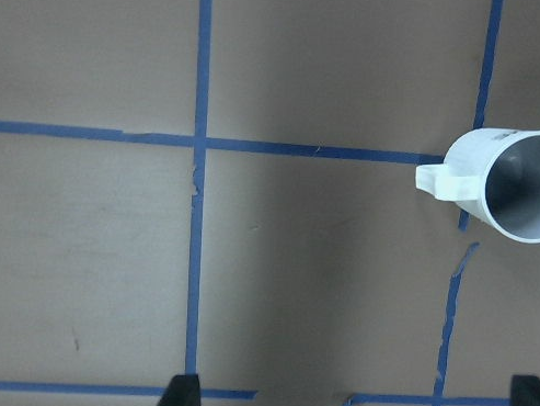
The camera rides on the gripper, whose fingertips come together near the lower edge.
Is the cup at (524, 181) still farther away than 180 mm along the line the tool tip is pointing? yes
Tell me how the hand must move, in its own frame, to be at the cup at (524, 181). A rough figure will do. right 17 cm, up 4 cm, forward 30 cm
